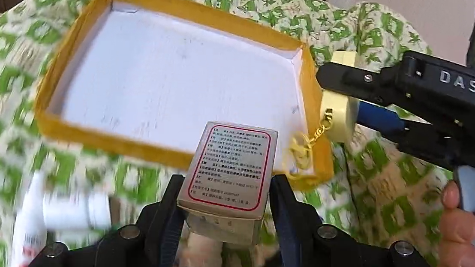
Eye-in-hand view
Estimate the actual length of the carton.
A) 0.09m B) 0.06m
B

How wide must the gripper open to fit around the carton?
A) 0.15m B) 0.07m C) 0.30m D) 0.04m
D

